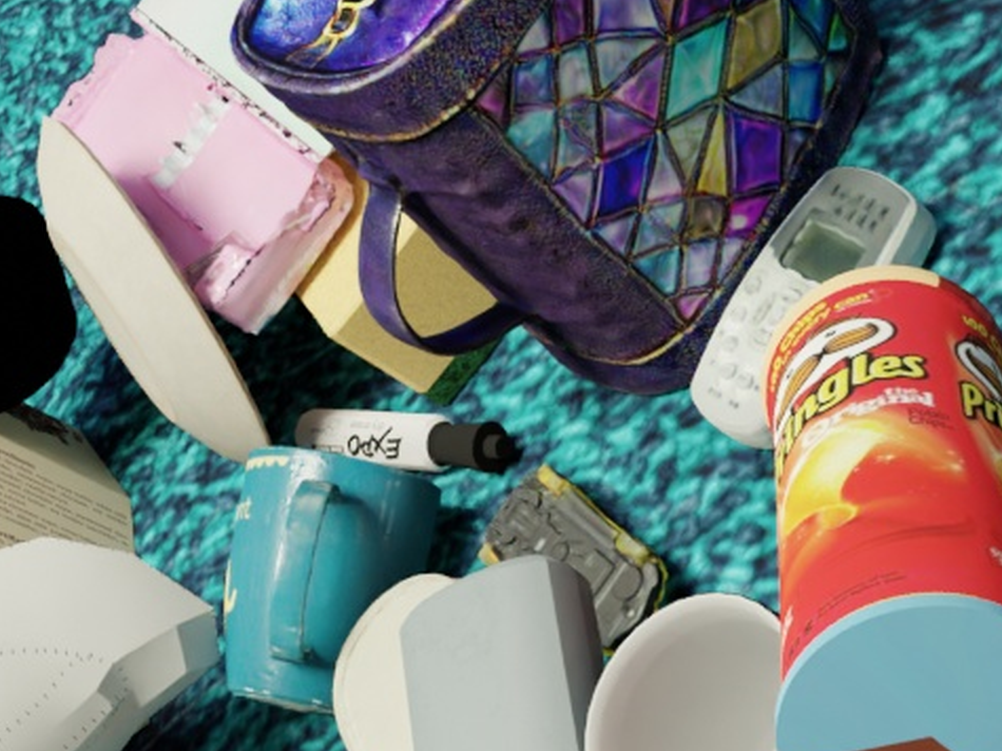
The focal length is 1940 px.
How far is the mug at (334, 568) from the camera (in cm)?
80.7
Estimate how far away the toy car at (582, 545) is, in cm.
77.1
